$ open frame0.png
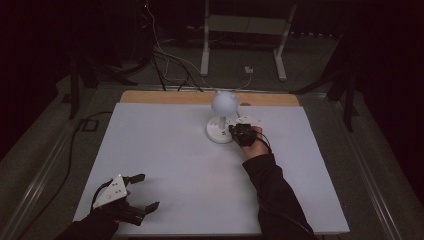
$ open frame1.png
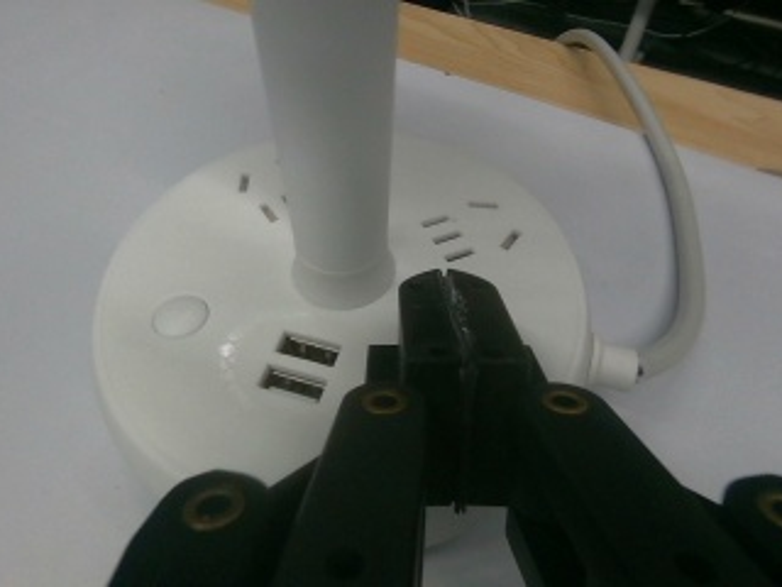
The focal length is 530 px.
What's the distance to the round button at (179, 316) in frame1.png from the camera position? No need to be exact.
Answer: It's roughly 0.12 m from the lens.
